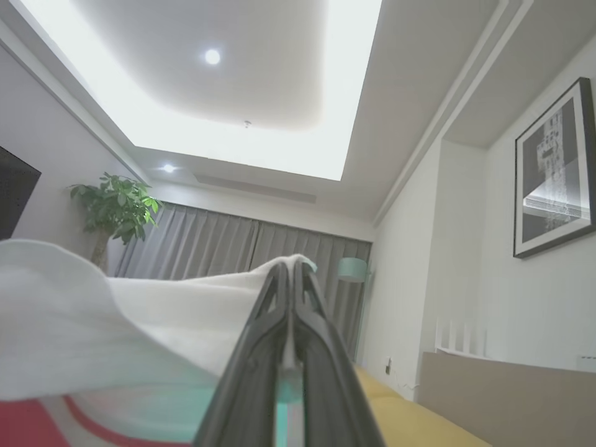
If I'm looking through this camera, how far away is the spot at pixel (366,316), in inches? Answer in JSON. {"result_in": 120.5}
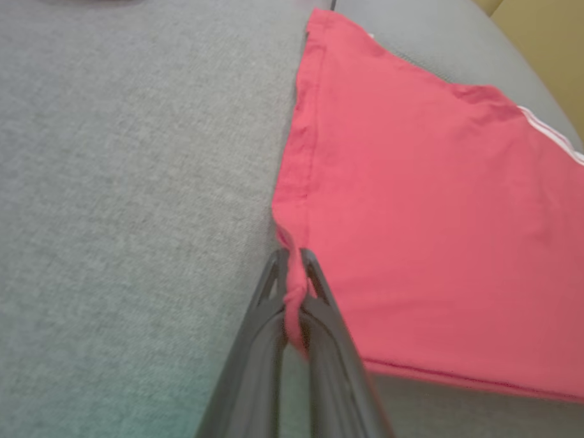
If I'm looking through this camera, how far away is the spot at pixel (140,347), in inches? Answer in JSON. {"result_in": 4.2}
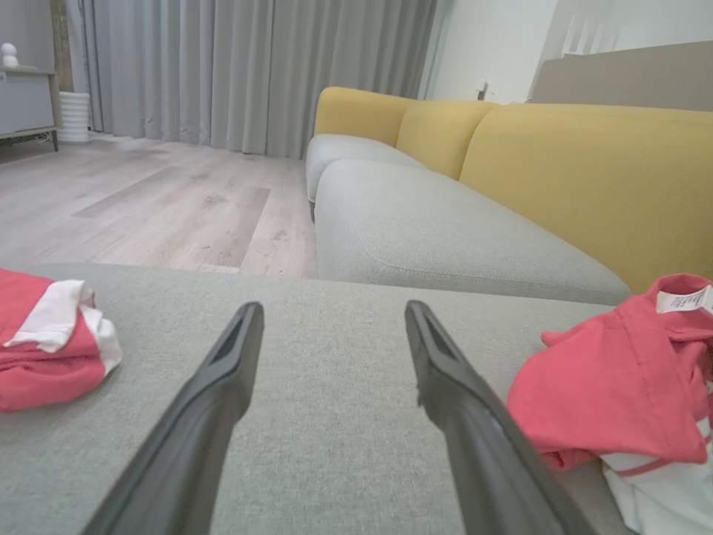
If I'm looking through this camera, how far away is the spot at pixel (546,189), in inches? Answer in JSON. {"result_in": 43.0}
